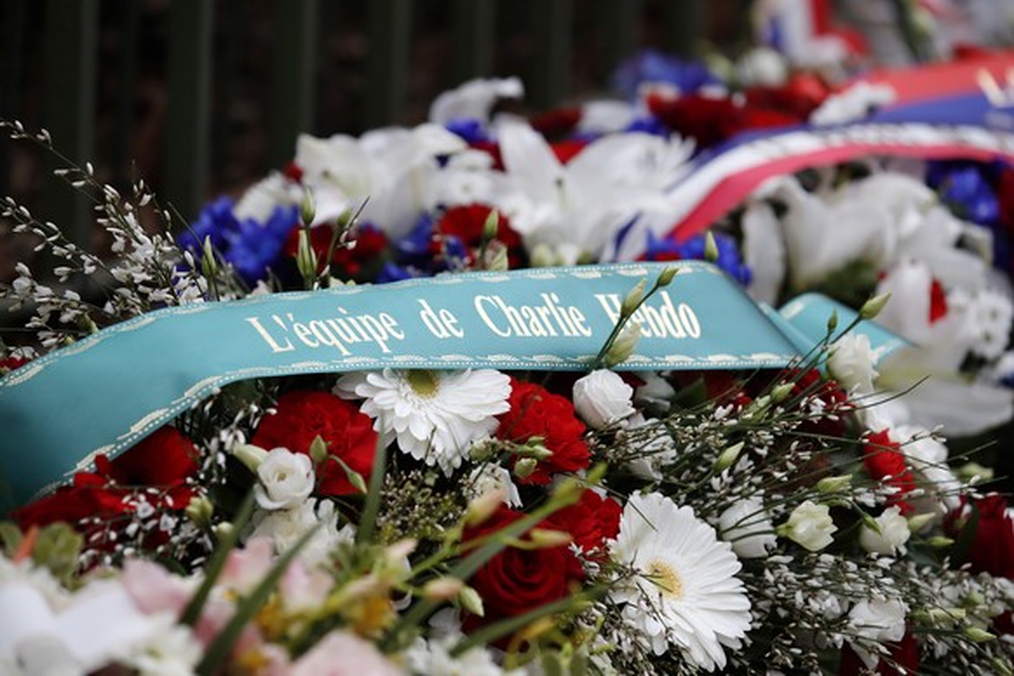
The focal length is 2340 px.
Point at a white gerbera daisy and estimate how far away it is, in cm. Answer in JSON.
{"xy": [680, 582], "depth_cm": 125.5}
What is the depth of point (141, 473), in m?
1.206
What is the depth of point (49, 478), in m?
1.192
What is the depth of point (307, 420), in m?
1.227
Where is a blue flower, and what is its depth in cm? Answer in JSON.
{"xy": [241, 237], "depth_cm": 154.9}
